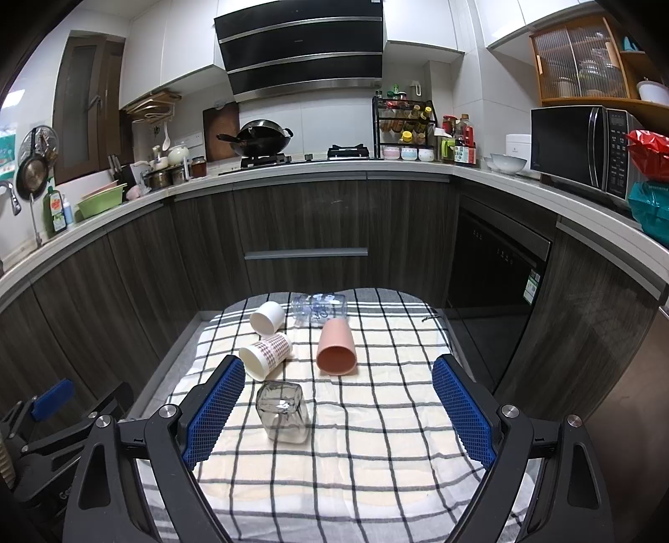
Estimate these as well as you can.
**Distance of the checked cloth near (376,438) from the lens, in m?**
approximately 0.345 m

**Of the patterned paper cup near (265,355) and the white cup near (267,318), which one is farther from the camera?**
the white cup

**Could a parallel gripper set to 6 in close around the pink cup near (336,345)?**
yes

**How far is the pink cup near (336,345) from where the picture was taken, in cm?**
approximately 44.2 cm

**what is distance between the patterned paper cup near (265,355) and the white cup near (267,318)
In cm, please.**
approximately 12.1 cm

